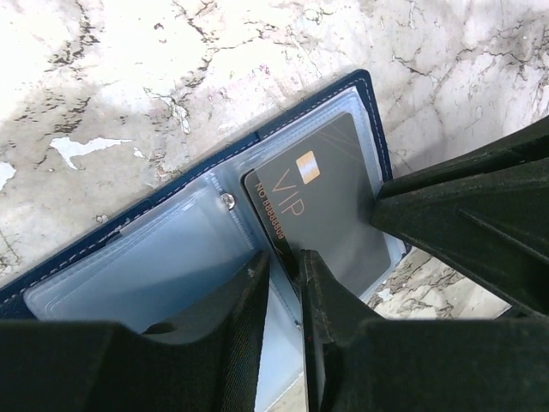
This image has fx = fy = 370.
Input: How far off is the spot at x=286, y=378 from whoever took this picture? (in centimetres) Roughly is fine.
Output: Somewhere near 17 centimetres.
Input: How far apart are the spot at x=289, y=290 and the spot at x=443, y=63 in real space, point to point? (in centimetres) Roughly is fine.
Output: The distance is about 14 centimetres.
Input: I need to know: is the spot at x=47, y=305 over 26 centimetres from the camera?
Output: no
